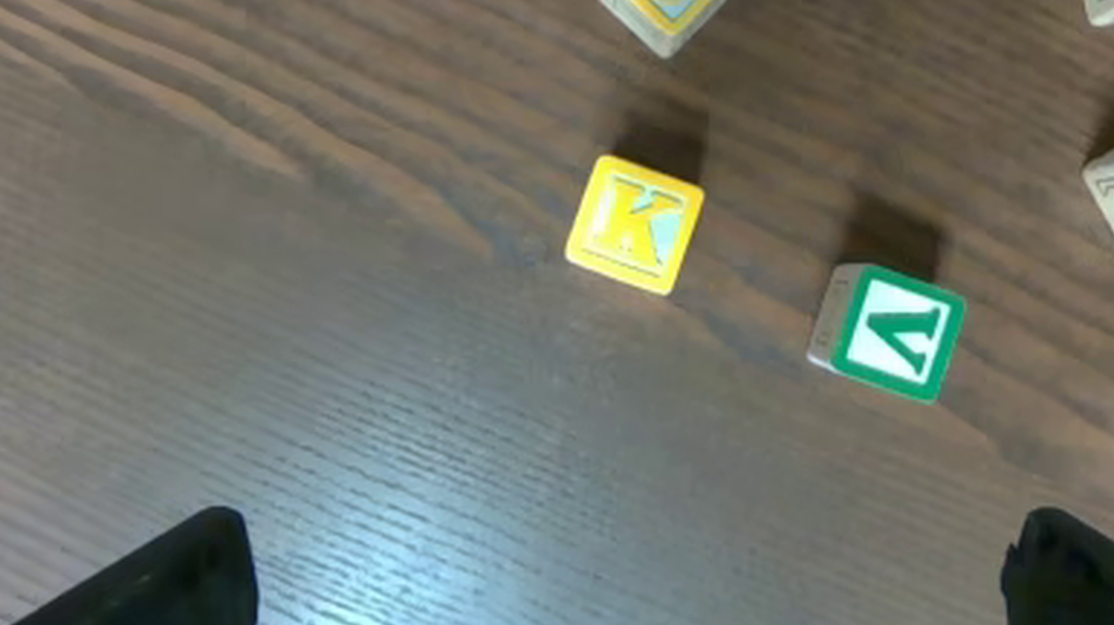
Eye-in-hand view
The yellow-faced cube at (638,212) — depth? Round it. 25 cm
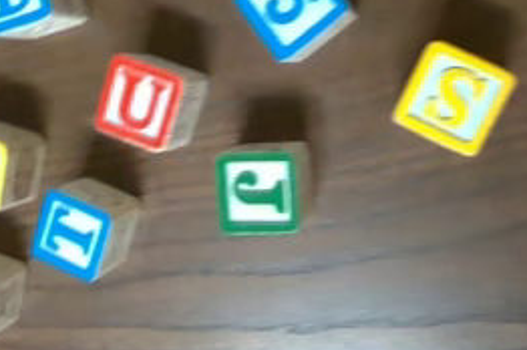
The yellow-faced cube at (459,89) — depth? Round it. 21 cm
